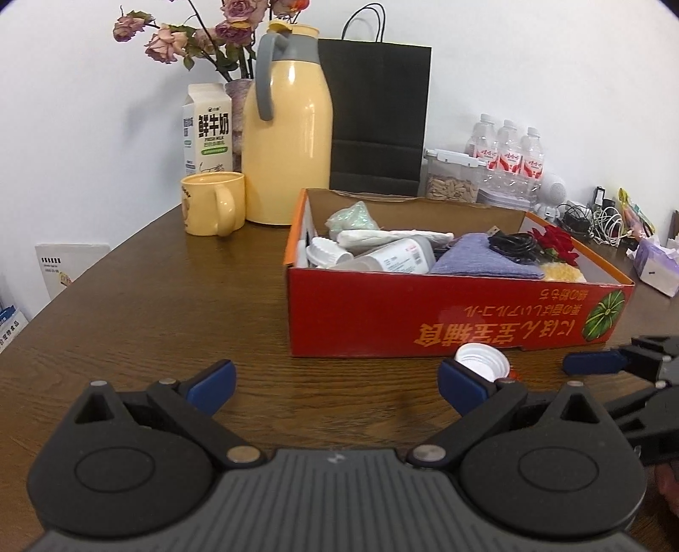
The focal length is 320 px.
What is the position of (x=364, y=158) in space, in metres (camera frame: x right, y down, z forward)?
(0.049, -0.232, 0.552)

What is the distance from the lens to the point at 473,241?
31.3 centimetres

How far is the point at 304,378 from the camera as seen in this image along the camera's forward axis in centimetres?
20.3

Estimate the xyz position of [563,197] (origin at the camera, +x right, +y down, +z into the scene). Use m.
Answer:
(0.543, -0.209, 0.602)

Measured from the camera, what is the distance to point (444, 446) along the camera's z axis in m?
0.062

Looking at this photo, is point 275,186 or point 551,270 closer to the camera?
point 551,270

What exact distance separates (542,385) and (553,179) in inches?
24.59

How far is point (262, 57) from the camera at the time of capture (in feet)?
1.041

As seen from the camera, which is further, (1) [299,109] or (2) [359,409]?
(1) [299,109]

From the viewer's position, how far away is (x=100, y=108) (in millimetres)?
571

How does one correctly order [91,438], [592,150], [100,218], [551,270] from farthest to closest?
[100,218] > [592,150] > [551,270] > [91,438]

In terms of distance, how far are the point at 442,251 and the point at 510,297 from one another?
0.108 m

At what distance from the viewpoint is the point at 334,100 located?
510mm

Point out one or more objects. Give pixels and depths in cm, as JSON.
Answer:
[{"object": "white bottle cap", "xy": [482, 361], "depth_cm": 20.0}, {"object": "black paper bag", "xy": [378, 119], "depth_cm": 51.7}, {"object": "yellow thermos jug", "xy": [289, 140], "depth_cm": 40.6}, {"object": "purple cloth", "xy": [480, 259], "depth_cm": 25.6}, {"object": "milk carton", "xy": [208, 132], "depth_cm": 46.6}, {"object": "yellow mug", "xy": [212, 204], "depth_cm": 39.2}]

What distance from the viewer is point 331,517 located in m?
0.042

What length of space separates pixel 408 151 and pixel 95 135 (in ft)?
2.656

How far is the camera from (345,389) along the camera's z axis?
0.197 m

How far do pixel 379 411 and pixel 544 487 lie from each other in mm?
147
